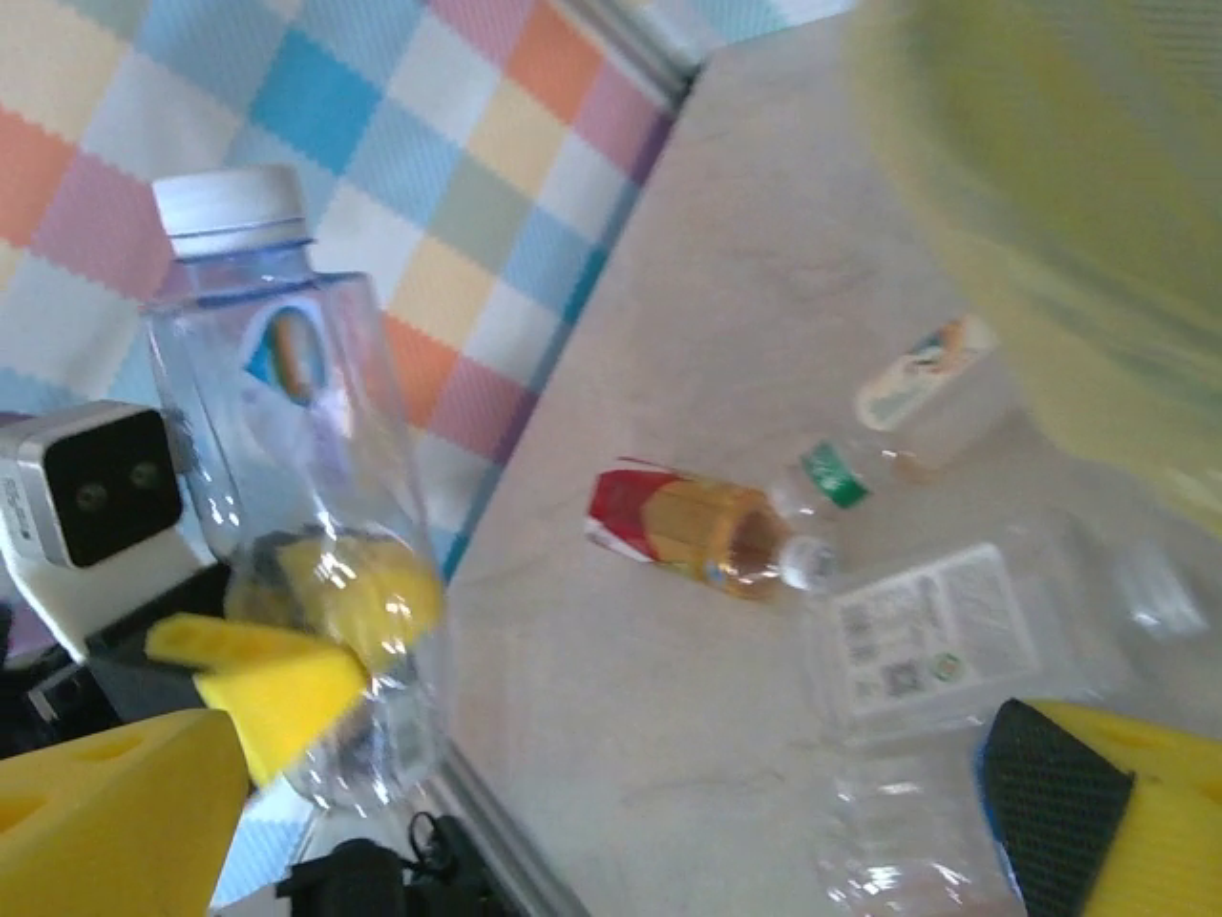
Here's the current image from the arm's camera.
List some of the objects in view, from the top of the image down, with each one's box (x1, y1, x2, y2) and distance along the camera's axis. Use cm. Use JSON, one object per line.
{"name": "yellow plastic basket", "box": [852, 0, 1222, 535], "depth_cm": 18.7}
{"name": "silver camera", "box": [0, 401, 183, 569], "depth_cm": 21.4}

